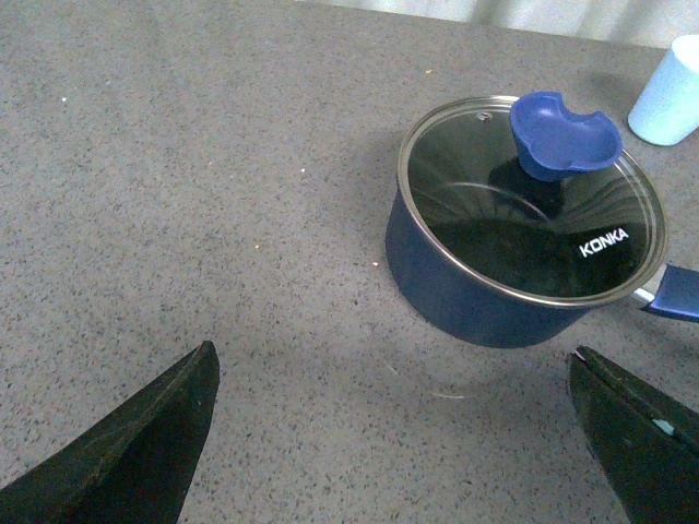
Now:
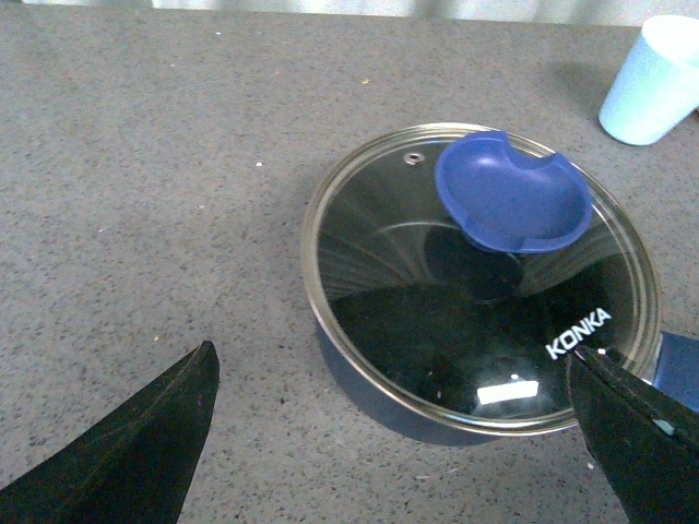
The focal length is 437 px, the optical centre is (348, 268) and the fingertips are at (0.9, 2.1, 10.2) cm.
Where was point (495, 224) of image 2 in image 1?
[550, 153]
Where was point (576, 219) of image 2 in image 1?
[609, 153]
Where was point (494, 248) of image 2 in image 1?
[549, 167]
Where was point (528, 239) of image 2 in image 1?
[574, 162]
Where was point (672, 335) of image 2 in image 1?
[674, 267]
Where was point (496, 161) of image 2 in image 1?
[552, 113]
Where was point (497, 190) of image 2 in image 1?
[553, 132]
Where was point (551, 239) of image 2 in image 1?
[590, 162]
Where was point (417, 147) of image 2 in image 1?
[484, 112]
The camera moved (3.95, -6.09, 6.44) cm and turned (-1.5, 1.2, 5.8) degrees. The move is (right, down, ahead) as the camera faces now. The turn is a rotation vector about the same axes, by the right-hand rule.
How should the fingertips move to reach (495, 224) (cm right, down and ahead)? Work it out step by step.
In image 1: (550, 153)
Lens distortion: small
With the camera's turn undone = (550, 153) rotated by (1.5, -1.2, -5.8) degrees = (527, 122)
Disparity in y = 122 − 224 = -102 px
Pixels from centre = 122 − 268 = -146 px
Depth = (focal length × move down − pixels from centre × move ahead) ÷ disparity = (437 × (-6.09) − (-146) × 6.44) ÷ (-102) = (-2661.33 − (-940.24)) ÷ (-102) = -1721.09 ÷ (-102) = 16.9 cm
Right of the camera = (x − centre x) × depth ÷ focal length = (495 − 348) × 16.9 ÷ 437 = 5.7 cm
Down from the camera = (y − centre y) × depth ÷ focal length = (224 − 268) × 16.9 ÷ 437 = -1.7 cm
Offset = (right, down, depth) − fingertips = (5.7, -1.7, 16.9) − (0.9, 2.1, 10.2) = (4.8, -3.8, 6.7) cm
Would closing now pinch that exact spot? no
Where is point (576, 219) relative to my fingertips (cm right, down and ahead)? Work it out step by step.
In image 1: (609, 153)
Lens distortion: small
With the camera's turn undone = (609, 153) rotated by (1.5, -1.2, -5.8) degrees = (585, 117)
Disparity in y = 117 − 219 = -102 px
Pixels from centre = 117 − 268 = -151 px
Depth = (focal length × move down − pixels from centre × move ahead) ÷ disparity = (437 × (-6.09) − (-151) × 6.44) ÷ (-102) = (-2661.33 − (-972.44)) ÷ (-102) = -1688.89 ÷ (-102) = 16.6 cm
Right of the camera = (x − centre x) × depth ÷ focal length = (576 − 348) × 16.6 ÷ 437 = 8.7 cm
Down from the camera = (y − centre y) × depth ÷ focal length = (219 − 268) × 16.6 ÷ 437 = -1.9 cm
Offset = (right, down, depth) − fingertips = (8.7, -1.9, 16.6) − (0.9, 2.1, 10.2) = (7.8, -4.0, 6.4) cm
Would closing now pinch that exact spot? no
